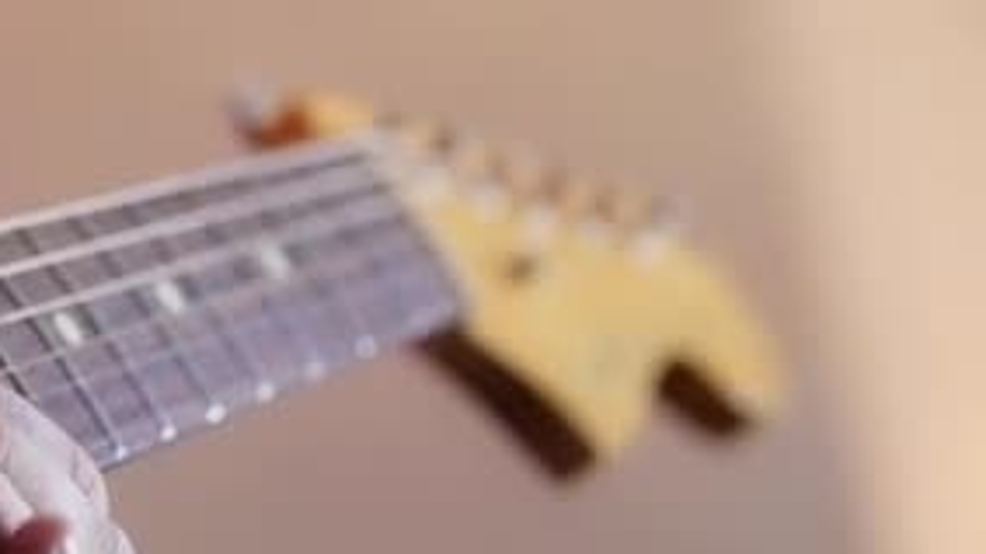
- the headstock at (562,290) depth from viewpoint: 1.37m.
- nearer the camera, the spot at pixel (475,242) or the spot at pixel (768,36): The spot at pixel (475,242).
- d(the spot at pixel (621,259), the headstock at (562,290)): 0.07m.
